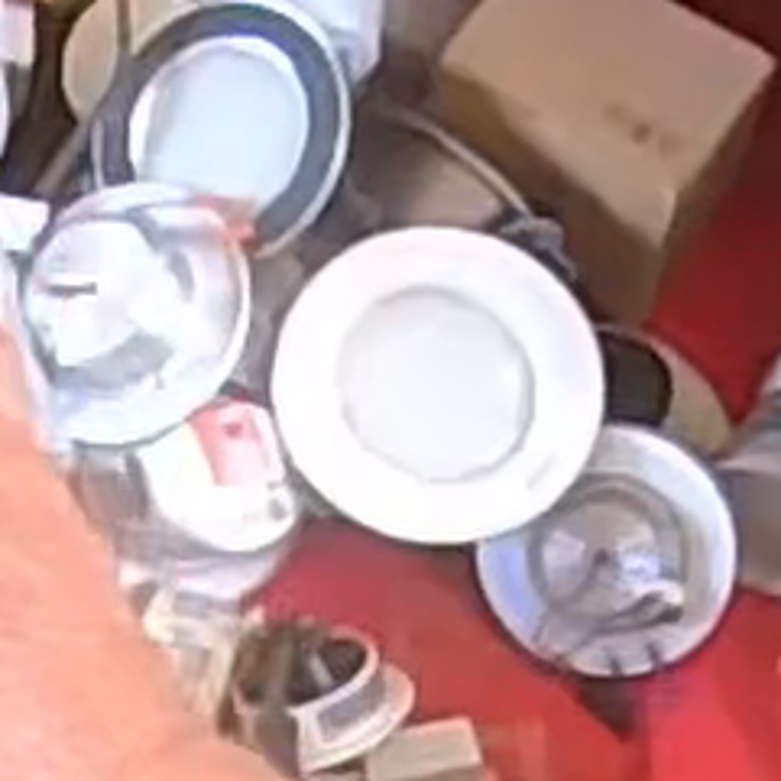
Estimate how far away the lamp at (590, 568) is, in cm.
85.5
